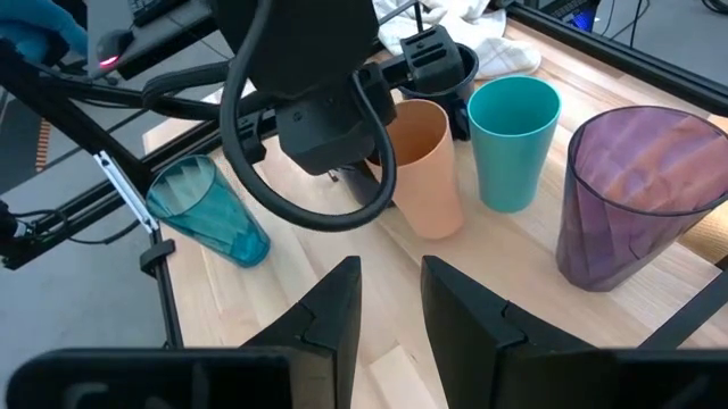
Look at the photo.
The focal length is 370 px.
**Question:** How far must the end effector move forward until its tips are level with the orange cup, in m?
**Answer:** 0.187 metres

**Question:** How far is the orange cup laterally from where the fingertips are, in m?
**Answer:** Right by 0.038 metres

